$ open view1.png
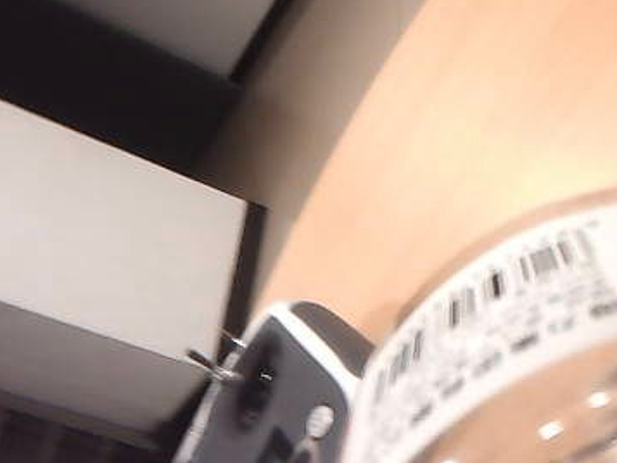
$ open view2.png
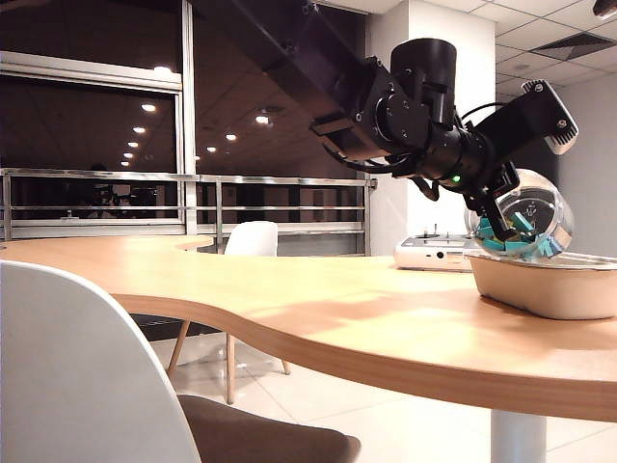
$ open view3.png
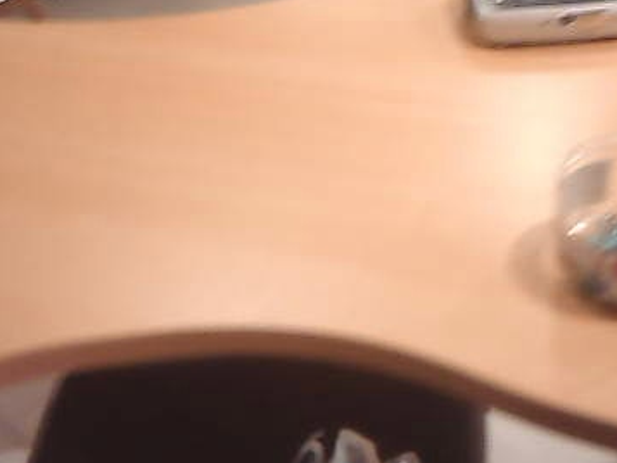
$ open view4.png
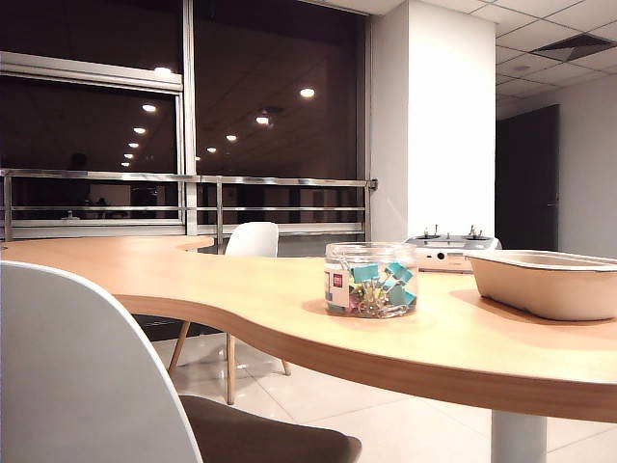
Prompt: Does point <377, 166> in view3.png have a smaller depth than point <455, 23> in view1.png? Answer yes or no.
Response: no

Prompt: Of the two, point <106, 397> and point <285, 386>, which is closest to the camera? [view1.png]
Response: point <285, 386>

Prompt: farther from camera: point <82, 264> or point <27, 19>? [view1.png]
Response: point <27, 19>

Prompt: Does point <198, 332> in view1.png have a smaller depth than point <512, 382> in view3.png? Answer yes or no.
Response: no

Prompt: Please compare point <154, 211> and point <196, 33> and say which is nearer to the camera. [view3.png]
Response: point <154, 211>

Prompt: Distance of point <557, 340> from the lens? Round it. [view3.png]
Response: 0.4 m

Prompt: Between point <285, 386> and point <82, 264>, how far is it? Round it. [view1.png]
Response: 2.8 m

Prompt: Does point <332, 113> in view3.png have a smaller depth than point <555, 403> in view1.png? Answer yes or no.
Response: no

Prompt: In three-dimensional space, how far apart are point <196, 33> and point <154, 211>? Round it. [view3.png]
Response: 0.3 m

